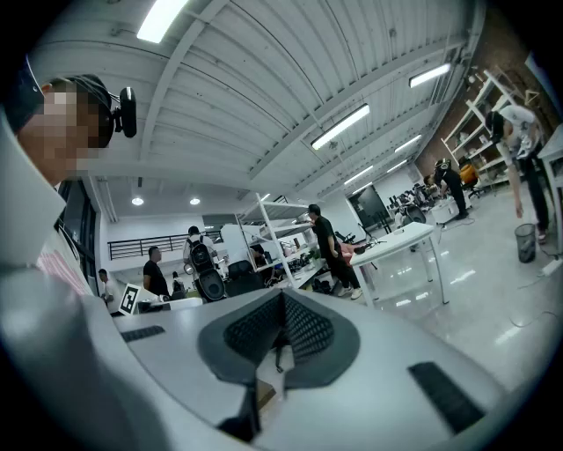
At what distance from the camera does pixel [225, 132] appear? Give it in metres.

1.556 m

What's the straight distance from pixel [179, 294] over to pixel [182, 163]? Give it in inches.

137.5 in

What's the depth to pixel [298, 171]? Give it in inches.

132.9 in

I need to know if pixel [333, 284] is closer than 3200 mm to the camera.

Yes

